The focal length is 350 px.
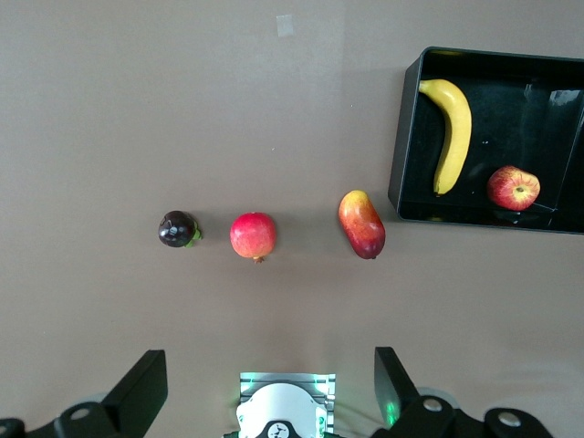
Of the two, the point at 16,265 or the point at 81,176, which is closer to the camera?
the point at 81,176

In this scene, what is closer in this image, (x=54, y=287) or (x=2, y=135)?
(x=2, y=135)

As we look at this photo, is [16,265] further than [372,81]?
Yes

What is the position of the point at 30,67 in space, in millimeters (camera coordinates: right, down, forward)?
(-426, -251, 566)

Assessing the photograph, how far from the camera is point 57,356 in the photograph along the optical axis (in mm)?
717

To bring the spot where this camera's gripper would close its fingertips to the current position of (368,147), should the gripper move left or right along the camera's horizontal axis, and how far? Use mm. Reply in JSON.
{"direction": "right", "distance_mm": 134}

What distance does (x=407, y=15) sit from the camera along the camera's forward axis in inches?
21.31

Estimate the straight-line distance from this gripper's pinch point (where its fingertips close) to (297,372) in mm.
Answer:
607

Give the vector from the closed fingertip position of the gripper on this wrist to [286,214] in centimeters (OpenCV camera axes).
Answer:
(-0.4, -7.6, 46.5)

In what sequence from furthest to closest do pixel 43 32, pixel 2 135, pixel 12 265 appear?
pixel 12 265 > pixel 2 135 > pixel 43 32

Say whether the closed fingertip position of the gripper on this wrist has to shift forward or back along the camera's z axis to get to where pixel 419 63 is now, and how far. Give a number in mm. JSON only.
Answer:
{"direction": "forward", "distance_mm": 316}

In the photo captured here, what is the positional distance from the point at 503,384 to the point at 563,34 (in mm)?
652

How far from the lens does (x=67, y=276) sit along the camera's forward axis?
667mm

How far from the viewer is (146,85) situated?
0.571 m

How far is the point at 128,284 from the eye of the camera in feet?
2.199

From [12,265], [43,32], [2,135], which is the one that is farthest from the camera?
[12,265]

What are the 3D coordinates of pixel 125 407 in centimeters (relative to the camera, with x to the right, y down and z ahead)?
(-5.6, 6.0, 11.5)

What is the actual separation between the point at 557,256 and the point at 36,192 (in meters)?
0.952

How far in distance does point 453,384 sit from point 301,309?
1.179 ft

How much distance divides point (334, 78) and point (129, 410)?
0.550m

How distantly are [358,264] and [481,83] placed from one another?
0.364 m

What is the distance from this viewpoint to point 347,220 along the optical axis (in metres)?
0.590

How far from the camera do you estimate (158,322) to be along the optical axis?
692 mm

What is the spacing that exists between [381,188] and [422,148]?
9.5 centimetres

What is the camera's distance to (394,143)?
0.595 m

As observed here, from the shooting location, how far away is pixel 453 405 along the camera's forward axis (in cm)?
73.8

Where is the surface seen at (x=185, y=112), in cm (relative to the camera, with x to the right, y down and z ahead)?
(-18.0, -18.2, 58.2)
